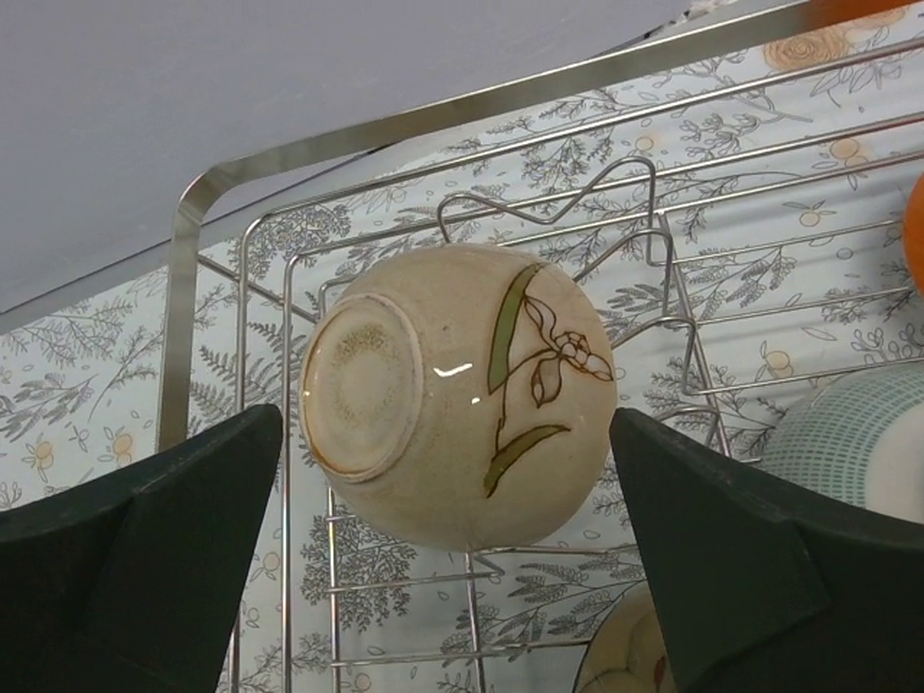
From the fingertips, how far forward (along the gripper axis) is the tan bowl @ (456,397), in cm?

1.0 cm.

